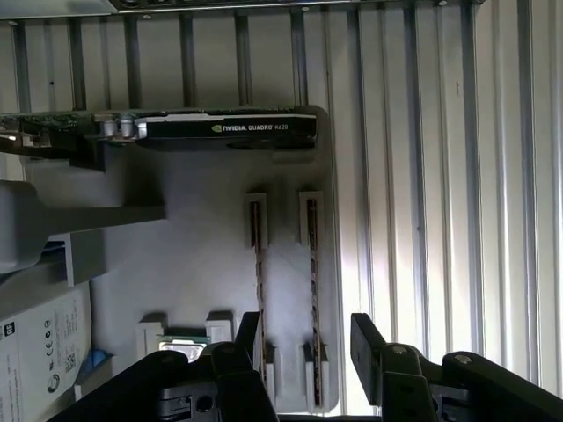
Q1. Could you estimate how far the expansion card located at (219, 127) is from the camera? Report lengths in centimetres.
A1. Around 16.6 cm.

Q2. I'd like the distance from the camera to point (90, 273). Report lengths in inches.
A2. Around 8.8 in.

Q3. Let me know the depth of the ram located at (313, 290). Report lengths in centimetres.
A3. Around 23.7 cm.

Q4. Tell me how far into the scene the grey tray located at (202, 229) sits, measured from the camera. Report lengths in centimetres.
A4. Around 24.1 cm.

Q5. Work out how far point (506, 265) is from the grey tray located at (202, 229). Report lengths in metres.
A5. Around 0.217 m.

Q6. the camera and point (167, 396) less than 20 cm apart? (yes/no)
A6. Yes.

